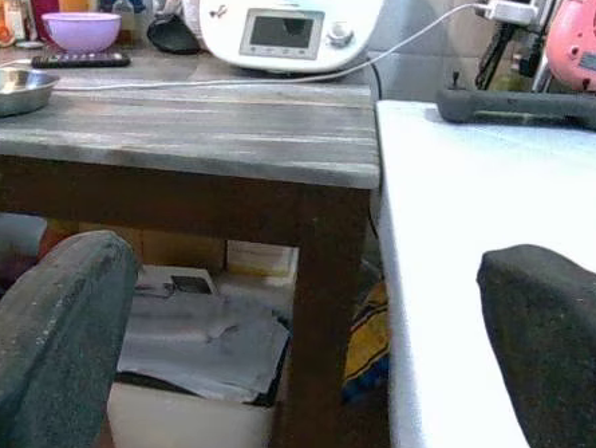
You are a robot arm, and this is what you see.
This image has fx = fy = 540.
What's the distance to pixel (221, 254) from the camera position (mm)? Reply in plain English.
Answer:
Along the camera's viewing axis, pixel (221, 254) is 1114 mm out.
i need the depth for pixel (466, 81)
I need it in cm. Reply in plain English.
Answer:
Relative to the camera, pixel (466, 81) sits at a depth of 113.6 cm.
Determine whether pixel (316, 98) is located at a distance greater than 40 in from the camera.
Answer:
No.
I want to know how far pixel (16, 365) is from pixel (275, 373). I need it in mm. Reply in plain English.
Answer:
Pixel (275, 373) lies at a distance from pixel (16, 365) of about 893 mm.
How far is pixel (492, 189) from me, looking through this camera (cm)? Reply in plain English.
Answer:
From where the picture was taken, pixel (492, 189) is about 45.5 cm away.
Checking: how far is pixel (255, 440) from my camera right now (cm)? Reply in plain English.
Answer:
Seen from the camera, pixel (255, 440) lies at a depth of 95.7 cm.
